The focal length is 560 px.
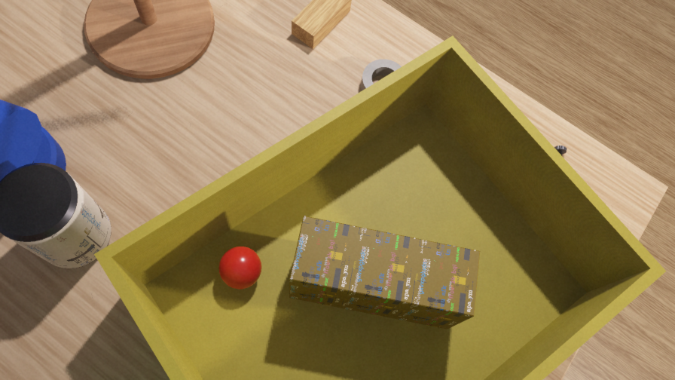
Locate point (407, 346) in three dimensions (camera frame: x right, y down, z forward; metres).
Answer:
(0.072, 0.161, 0.580)

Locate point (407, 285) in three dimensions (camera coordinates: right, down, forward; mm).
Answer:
(63, 86, 507)

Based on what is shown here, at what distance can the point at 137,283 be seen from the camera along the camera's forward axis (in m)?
0.53

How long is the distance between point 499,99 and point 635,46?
153.5 cm

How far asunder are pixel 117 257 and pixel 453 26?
1.53 metres

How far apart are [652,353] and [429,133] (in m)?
1.17

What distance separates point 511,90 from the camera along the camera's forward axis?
0.70 meters

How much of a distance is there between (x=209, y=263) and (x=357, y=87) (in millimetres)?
274

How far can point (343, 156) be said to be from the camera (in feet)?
2.13

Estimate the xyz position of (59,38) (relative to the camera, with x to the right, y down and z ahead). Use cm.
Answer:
(-33.5, -18.2, 67.9)

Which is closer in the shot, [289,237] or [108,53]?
[289,237]

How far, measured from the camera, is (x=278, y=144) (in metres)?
0.52

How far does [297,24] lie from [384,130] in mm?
167

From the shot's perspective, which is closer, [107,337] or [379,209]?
[107,337]

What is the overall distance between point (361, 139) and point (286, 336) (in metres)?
0.23

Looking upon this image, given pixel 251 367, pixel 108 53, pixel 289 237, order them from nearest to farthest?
1. pixel 251 367
2. pixel 289 237
3. pixel 108 53

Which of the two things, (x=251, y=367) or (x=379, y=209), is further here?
(x=379, y=209)

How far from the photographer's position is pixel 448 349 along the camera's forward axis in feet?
1.91

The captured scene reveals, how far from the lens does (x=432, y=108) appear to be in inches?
26.58

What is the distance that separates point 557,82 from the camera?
1741mm

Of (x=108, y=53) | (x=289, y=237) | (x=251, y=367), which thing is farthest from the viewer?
(x=108, y=53)

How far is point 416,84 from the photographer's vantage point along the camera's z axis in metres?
0.60

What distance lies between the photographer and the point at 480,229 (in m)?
0.63
